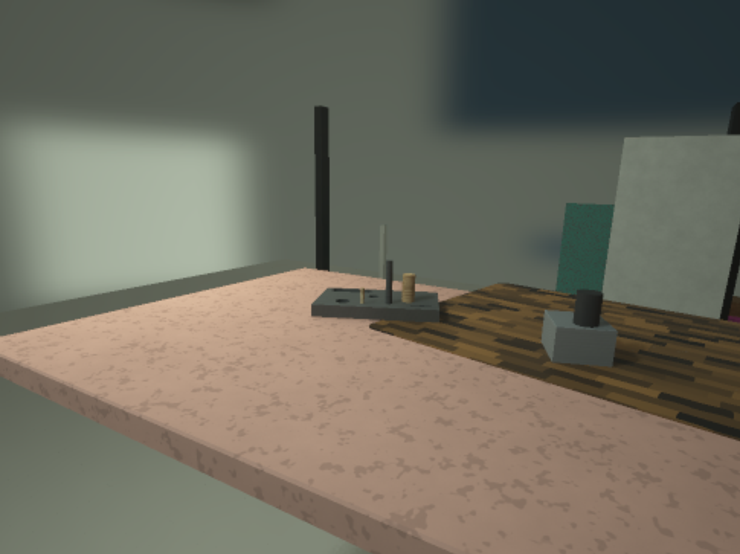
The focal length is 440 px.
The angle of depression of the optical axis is 12°.
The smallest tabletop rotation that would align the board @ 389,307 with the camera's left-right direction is 7°.
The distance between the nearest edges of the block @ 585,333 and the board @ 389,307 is 13.8 centimeters.
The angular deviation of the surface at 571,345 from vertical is 0°.
